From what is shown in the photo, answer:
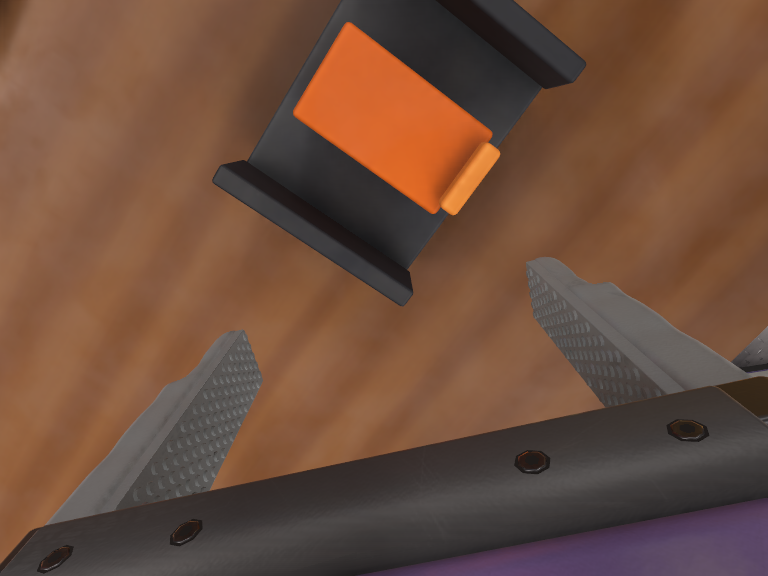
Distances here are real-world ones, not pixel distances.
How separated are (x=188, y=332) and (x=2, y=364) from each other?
13.2cm

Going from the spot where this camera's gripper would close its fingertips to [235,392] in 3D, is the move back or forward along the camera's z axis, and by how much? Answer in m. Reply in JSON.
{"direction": "back", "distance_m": 0.020}

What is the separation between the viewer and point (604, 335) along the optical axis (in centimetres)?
11.3

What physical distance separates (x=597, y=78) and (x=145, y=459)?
283 mm

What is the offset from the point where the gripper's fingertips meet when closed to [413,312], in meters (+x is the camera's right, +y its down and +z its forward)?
(0.018, 0.002, 0.127)

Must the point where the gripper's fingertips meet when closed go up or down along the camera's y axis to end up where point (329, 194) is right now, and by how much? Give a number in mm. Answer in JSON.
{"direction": "up", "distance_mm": 62}

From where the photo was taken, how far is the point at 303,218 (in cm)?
21.2

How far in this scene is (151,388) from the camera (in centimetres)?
33.0

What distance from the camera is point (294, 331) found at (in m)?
0.316

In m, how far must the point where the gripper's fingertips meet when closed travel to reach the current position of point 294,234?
0.064

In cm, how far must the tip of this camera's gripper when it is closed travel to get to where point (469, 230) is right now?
13.0

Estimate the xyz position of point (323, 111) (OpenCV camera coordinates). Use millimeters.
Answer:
(-23, -68, 183)

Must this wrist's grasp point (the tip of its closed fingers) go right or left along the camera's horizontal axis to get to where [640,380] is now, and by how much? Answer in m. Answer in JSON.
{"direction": "right", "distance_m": 0.051}

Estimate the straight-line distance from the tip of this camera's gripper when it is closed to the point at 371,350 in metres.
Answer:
0.139

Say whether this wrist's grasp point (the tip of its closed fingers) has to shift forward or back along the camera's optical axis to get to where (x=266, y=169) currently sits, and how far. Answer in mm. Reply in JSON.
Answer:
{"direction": "forward", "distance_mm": 54}

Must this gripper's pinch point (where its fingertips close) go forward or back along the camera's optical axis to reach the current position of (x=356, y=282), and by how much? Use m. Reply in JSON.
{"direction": "forward", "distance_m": 0.120}

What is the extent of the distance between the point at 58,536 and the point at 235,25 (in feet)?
0.854

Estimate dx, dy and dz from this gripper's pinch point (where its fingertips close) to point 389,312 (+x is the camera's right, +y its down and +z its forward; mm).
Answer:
(2, 2, 127)

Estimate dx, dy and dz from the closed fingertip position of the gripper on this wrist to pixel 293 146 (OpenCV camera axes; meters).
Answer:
(-0.047, -0.084, 0.050)

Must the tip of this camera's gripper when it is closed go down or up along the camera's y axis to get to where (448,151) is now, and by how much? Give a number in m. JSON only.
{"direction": "up", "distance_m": 0.068}
